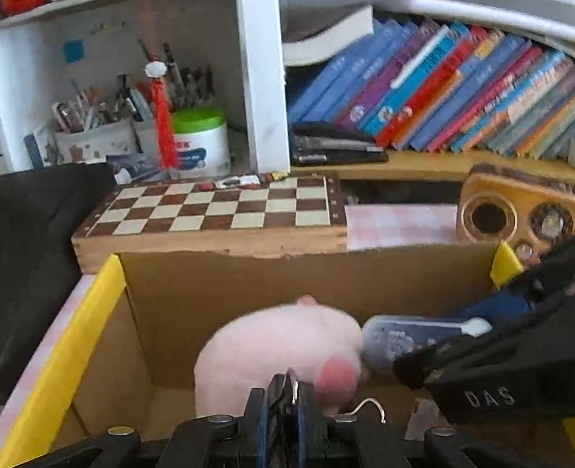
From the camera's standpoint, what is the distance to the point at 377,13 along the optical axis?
55.0 centimetres

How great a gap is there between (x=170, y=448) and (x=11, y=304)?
1.274 feet

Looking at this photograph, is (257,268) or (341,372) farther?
(257,268)

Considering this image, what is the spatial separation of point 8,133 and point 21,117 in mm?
40

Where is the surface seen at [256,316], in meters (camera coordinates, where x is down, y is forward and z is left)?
(0.038, 0.209, 0.014)

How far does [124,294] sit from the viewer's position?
262mm

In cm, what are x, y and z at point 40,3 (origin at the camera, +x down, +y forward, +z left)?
(-32.8, 49.9, 33.4)

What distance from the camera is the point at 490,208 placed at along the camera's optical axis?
425mm

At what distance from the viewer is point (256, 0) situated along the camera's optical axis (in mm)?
455

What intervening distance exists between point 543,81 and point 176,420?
637mm

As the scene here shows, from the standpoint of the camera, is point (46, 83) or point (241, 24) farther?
point (46, 83)

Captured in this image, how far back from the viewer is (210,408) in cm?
17.8

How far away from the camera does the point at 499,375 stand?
11.1 centimetres

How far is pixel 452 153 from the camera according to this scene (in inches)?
24.52

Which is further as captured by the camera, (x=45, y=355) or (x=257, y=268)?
(x=45, y=355)

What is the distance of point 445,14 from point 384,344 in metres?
0.482

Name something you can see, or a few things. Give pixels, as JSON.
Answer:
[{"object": "small metal ring", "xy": [368, 406]}]

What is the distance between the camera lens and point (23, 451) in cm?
14.0
